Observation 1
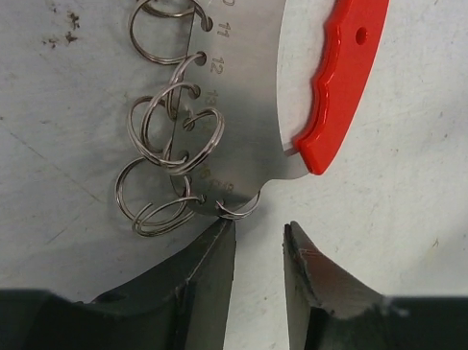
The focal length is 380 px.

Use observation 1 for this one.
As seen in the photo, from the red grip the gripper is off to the left.
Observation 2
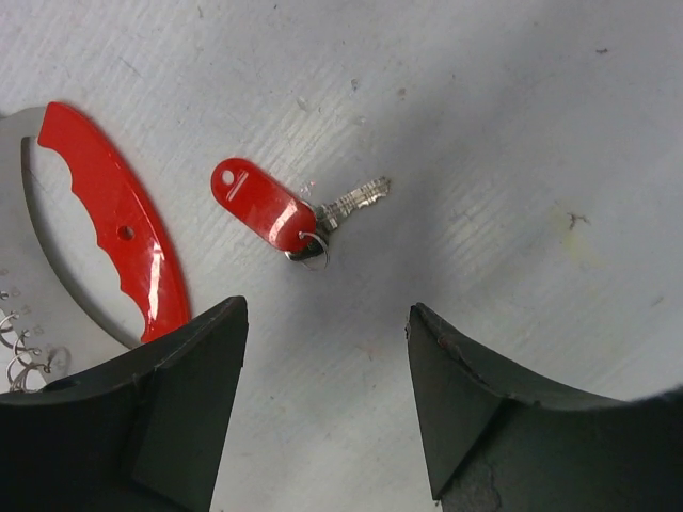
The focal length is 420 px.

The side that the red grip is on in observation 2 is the left.
